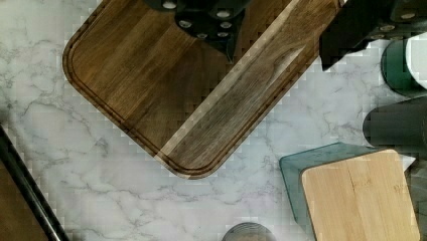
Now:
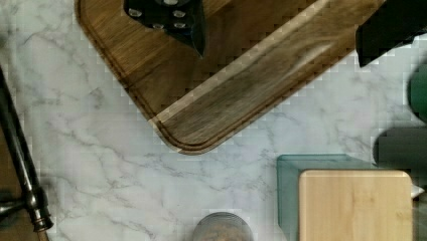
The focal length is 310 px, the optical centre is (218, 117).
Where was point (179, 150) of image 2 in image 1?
[188, 176]
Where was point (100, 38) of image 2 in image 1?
[93, 92]
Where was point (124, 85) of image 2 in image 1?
[125, 130]
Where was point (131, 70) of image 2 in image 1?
[128, 114]
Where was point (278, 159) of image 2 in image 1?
[280, 161]
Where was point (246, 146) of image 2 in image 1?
[248, 157]
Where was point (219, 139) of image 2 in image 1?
[222, 157]
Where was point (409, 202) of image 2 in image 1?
[402, 174]
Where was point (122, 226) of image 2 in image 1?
out of view
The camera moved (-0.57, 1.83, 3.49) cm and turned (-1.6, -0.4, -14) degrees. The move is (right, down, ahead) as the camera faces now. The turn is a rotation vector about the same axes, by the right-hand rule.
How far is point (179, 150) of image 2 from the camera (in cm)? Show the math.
In image 1: (188, 176)
Lens distortion: small
With the camera's turn undone = (188, 176) rotated by (1.6, 0.4, 14) degrees = (178, 158)
Disparity in y = 158 − 150 = 8 px, too small to triangulate
Depth ≈ 45.8 cm
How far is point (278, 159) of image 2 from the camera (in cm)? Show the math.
In image 1: (280, 161)
Lens distortion: small
With the camera's turn undone = (280, 161) rotated by (1.6, 0.4, 14) degrees = (271, 166)
Disparity in x = 271 − 278 = -7 px, too small to triangulate
Depth ≈ 46.9 cm
